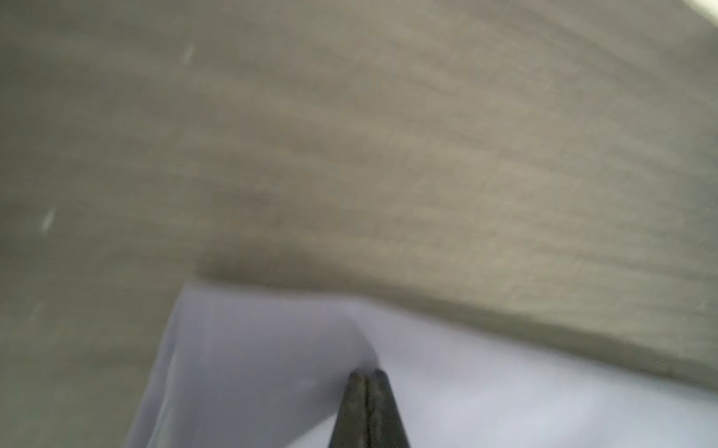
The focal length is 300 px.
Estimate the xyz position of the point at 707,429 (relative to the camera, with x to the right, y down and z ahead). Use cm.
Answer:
(18.5, 10.3, 15.7)

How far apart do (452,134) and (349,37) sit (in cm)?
4.9

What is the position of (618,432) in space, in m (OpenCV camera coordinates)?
(0.118, 0.089, 0.134)

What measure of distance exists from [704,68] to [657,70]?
0.044 metres

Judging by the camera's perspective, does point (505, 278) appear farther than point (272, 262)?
Yes

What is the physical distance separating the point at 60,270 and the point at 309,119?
7.6cm

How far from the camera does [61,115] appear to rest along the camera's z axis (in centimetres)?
7.7

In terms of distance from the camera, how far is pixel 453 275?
0.370 feet

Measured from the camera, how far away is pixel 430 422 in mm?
109

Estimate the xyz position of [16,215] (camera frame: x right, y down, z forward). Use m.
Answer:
(-0.084, -0.002, 0.074)

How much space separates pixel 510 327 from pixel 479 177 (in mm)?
58

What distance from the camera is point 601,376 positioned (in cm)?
13.3

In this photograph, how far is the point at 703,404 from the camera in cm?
15.8

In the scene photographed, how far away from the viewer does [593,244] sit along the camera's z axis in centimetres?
13.6

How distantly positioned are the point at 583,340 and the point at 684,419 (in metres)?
0.083

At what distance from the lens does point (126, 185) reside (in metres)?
0.081

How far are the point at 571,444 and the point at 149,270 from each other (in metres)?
0.170

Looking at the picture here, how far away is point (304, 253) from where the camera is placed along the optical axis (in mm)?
96

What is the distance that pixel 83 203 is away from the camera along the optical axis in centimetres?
7.8

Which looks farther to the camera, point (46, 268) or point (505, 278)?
point (505, 278)

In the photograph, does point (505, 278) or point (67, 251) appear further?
point (505, 278)
